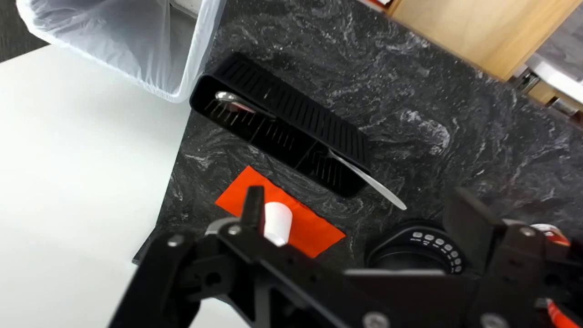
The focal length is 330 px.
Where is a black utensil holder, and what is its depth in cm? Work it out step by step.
Position in the image: (306, 130)
Edge pixels: (204, 74), (369, 172)
Size in pixels = √((369 - 204)² + (172 - 74)²) = 192 px
Real size ≈ 25.0 cm
Distance = focal length · real size / size in pixels = 330 · 25.0 / 192 = 43.0 cm
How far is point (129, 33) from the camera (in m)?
0.801
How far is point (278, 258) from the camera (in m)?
0.093
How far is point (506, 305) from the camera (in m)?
0.074
